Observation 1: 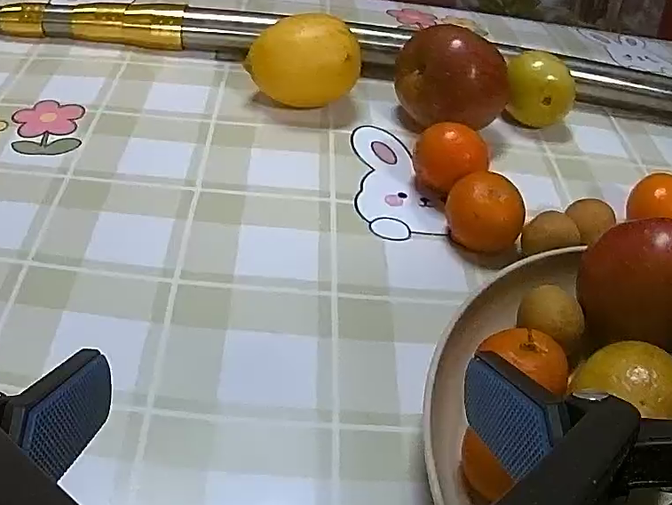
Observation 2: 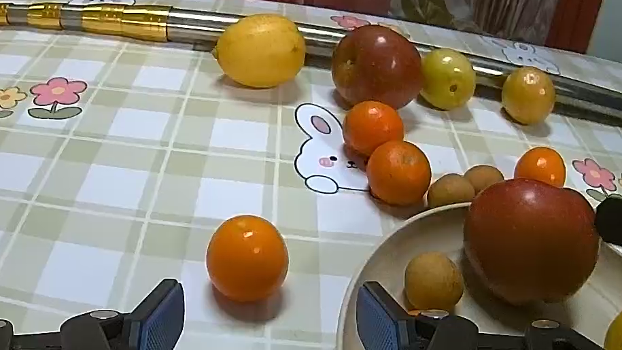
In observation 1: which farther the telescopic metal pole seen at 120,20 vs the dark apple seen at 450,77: the telescopic metal pole
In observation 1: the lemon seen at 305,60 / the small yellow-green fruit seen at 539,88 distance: 141 millimeters
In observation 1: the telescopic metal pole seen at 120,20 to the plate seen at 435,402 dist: 327 millimeters
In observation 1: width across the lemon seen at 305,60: 61 millimeters
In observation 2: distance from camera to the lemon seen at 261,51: 339 millimeters
